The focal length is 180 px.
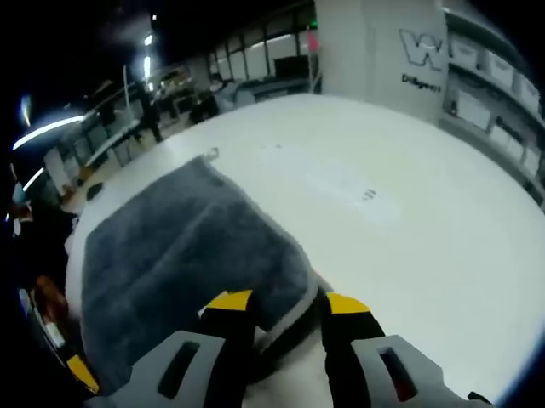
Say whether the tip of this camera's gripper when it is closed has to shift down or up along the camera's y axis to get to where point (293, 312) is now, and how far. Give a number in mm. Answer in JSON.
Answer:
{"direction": "down", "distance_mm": 20}

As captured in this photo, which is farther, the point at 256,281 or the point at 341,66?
the point at 341,66

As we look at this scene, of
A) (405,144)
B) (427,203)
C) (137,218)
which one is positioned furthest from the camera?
(405,144)

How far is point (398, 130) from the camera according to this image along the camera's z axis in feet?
1.253

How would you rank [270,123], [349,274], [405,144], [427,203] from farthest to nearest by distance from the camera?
[270,123] → [405,144] → [427,203] → [349,274]

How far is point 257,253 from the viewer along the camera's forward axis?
0.526ft

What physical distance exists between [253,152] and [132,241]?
266mm

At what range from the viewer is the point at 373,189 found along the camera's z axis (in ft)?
0.729

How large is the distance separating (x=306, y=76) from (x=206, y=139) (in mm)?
2478

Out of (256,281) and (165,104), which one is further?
(165,104)

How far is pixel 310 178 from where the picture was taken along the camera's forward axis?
254 mm

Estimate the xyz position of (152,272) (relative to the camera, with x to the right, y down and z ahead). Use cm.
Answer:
(-14.1, 6.5, 14.7)

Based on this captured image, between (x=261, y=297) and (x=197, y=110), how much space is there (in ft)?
11.693

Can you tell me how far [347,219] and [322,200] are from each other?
43 millimetres

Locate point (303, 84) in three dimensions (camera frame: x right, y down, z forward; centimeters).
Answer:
(28.0, -181.0, 209.4)

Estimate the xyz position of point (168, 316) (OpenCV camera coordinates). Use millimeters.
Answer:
(-107, 98, 121)

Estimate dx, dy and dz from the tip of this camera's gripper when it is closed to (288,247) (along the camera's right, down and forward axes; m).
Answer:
(-0.007, -0.022, 0.035)

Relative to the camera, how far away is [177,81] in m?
3.113

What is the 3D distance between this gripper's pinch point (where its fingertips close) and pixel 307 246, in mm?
54

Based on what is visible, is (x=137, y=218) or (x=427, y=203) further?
(x=137, y=218)

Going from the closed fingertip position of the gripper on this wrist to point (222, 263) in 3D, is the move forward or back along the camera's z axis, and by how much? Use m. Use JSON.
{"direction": "forward", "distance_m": 0.027}

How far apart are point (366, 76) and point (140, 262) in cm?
260.9

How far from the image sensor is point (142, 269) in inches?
5.95

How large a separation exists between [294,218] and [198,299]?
0.435 ft

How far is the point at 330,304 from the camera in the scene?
3.43 inches

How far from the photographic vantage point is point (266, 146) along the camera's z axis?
346 mm

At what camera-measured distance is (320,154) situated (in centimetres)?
30.2
